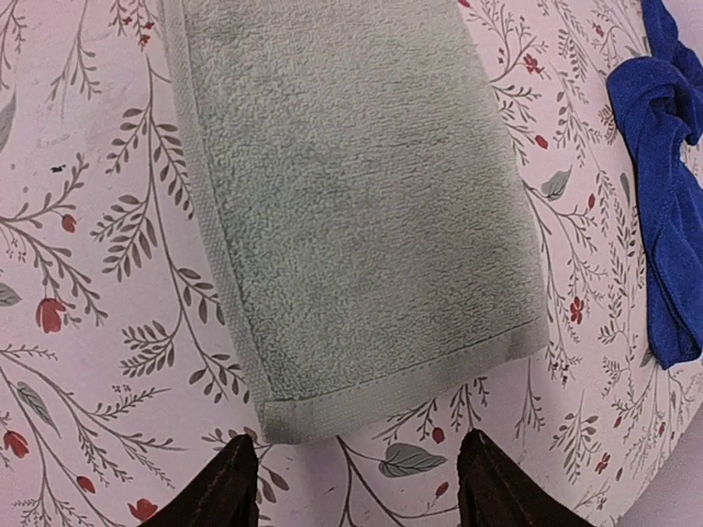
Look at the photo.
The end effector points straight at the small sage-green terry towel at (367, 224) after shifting 0.1 in right and 1.7 in up.
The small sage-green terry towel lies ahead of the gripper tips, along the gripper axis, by 2.3 in.
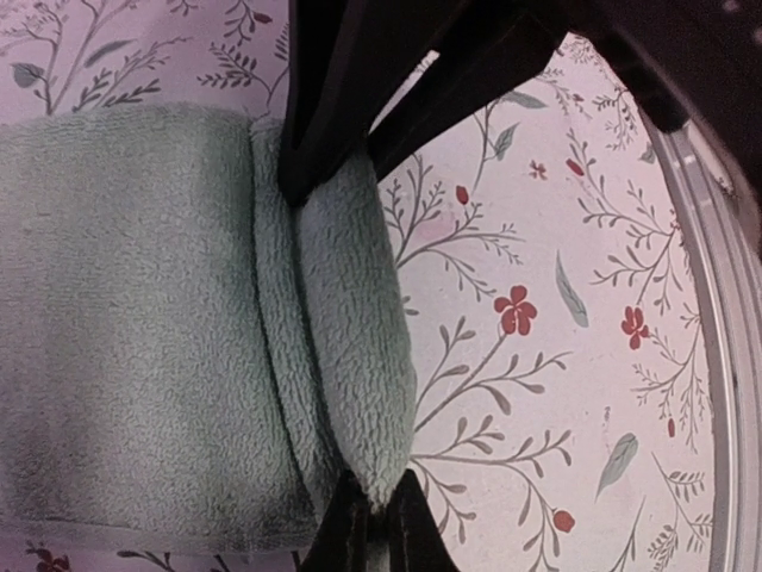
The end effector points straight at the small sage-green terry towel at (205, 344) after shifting 1.8 in left and 1.1 in up.
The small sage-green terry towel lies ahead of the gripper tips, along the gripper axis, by 0.8 in.
